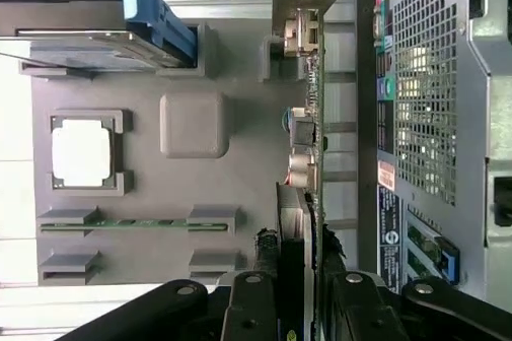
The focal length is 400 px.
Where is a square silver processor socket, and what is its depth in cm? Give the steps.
Location: (84, 135)
Edges: (90, 109), (91, 194)
Span in pixels = sqrt((91 - 90)^2 + (194 - 109)^2) = 85 px
Actual span ≈ 6.4 cm
Depth = focal length * actual span / span in pixels = 400 * 6.4 / 85 = 30.1 cm
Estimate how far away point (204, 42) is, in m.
0.272
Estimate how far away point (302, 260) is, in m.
0.131
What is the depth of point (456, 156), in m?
0.180
